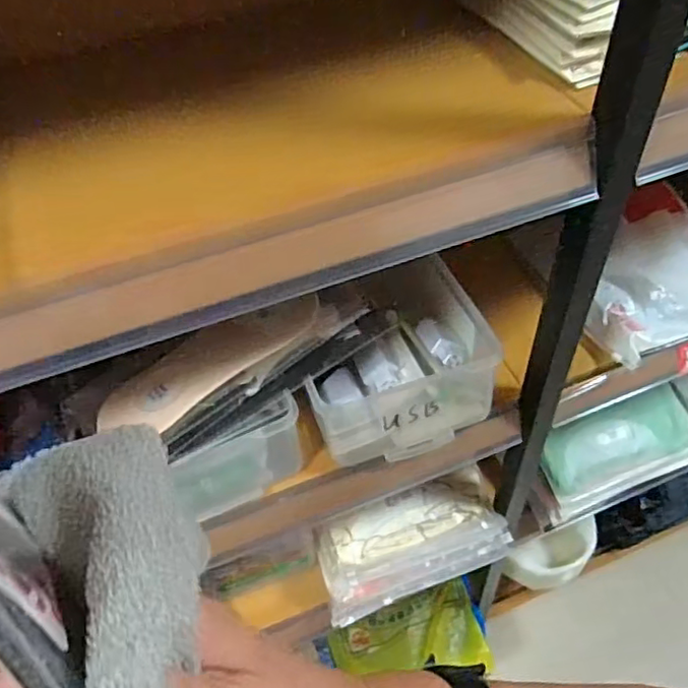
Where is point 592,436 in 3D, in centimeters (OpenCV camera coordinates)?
(39.1, 14.6, 98.0)

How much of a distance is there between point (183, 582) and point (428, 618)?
1115 millimetres

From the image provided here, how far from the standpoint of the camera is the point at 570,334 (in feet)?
1.95

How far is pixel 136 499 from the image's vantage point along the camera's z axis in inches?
8.10

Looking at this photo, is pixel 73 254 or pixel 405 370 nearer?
pixel 73 254

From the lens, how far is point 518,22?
536 millimetres

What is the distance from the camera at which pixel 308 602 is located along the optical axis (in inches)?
39.30

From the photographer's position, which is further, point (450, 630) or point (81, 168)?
point (450, 630)

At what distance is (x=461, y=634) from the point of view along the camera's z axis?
3.916 ft

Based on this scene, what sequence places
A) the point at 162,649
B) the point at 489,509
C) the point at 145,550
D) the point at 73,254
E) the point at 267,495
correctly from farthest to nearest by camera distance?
the point at 489,509, the point at 267,495, the point at 73,254, the point at 145,550, the point at 162,649

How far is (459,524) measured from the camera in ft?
2.86

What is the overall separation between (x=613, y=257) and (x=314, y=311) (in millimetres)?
419

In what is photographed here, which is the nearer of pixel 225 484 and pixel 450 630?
pixel 225 484

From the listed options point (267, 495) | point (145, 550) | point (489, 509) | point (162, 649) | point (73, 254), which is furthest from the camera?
point (489, 509)

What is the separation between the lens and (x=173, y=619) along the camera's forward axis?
181 millimetres

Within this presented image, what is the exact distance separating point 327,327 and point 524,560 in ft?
2.96

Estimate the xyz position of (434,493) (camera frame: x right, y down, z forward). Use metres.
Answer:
(0.126, 0.208, 0.871)

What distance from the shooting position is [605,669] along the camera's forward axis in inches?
51.14

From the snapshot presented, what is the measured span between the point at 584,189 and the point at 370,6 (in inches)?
11.58

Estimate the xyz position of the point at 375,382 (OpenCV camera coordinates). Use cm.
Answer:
(3.4, 4.2, 67.2)

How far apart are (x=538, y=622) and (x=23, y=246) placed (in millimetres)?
1288

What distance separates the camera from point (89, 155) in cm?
51.5

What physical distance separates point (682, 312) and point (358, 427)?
0.41 meters
